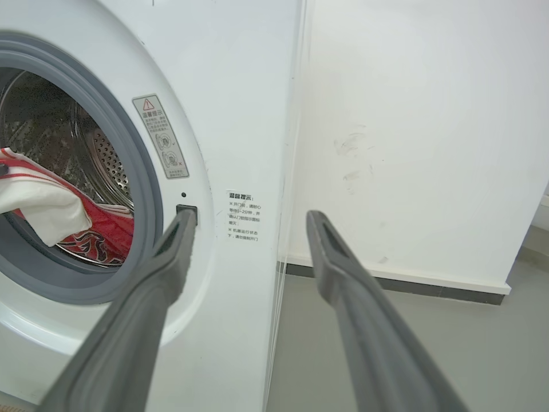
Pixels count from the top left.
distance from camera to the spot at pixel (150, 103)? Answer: 250 mm
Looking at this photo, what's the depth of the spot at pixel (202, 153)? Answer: 242 mm
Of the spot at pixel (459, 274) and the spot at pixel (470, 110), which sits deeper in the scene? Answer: the spot at pixel (459, 274)
